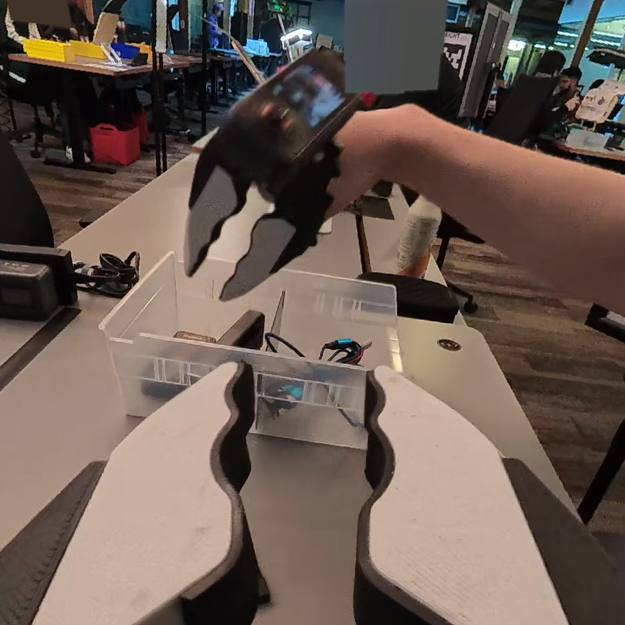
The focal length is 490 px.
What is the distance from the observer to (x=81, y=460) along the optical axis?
41.2 centimetres

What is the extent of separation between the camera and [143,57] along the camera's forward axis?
4.802m

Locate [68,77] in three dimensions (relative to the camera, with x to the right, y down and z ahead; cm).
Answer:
(-183.4, -168.3, 408.3)

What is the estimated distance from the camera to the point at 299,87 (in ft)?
0.976

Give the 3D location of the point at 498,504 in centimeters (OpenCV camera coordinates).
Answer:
(3.2, 3.3, 7.8)

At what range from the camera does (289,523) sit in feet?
1.238

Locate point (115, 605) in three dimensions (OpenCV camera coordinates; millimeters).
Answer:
(-27, 41, 60)

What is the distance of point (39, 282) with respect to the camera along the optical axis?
0.603 meters

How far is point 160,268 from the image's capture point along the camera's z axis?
584 millimetres

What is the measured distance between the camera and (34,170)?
403.3cm

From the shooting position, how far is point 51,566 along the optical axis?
6.6 cm

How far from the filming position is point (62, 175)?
3.990m
